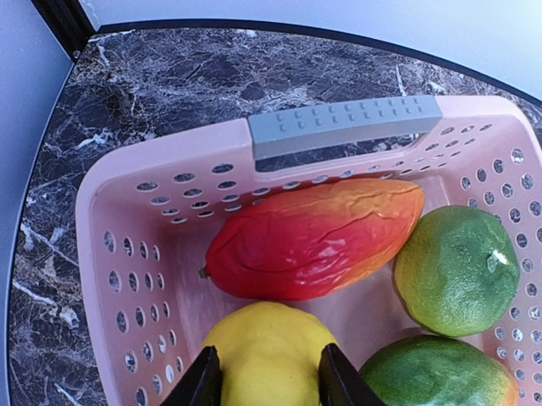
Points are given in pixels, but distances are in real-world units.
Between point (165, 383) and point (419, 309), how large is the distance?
12.4 cm

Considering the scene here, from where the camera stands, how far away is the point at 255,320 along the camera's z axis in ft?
0.352

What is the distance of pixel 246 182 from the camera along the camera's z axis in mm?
122

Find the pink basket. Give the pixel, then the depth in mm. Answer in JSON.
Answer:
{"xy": [152, 254], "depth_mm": 136}

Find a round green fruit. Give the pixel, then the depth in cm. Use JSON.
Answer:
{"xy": [457, 271], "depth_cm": 11.1}

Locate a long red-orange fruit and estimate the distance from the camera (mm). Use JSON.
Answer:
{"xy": [313, 237], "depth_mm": 116}

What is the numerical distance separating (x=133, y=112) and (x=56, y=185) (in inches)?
3.11

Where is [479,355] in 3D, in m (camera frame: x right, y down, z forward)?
(0.111, 0.078, 0.107)

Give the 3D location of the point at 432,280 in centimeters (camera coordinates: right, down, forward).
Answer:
(7.9, 3.6, 11.7)

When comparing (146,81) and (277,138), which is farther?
(146,81)

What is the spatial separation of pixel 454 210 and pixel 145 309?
15.4 centimetres

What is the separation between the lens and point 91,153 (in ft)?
0.592

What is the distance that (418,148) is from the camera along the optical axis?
0.414 feet

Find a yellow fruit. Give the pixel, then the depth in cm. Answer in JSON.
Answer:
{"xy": [267, 351], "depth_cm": 8.8}

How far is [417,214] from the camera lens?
0.435 ft

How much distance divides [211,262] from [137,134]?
114mm

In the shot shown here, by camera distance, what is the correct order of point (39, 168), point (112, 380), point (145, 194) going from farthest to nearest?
point (39, 168) > point (145, 194) > point (112, 380)

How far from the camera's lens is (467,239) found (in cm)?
11.5

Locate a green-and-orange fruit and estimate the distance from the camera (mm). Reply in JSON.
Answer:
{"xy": [436, 376], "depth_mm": 101}

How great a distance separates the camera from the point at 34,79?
19.9cm

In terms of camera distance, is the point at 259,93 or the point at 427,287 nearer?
the point at 427,287

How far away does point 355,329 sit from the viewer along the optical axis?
15.3cm
